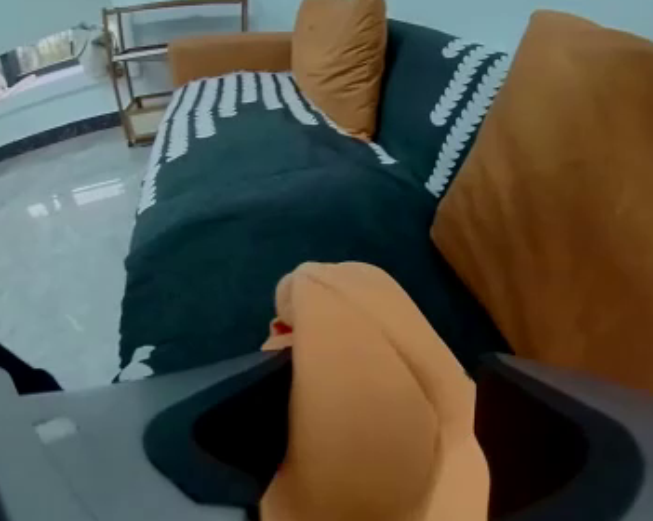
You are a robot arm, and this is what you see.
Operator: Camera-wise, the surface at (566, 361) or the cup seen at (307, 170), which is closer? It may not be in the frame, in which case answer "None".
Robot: None
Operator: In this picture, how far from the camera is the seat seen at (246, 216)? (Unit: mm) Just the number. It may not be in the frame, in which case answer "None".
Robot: 448
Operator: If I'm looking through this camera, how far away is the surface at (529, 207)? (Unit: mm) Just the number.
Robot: 230
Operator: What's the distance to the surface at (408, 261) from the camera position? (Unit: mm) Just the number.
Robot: 400
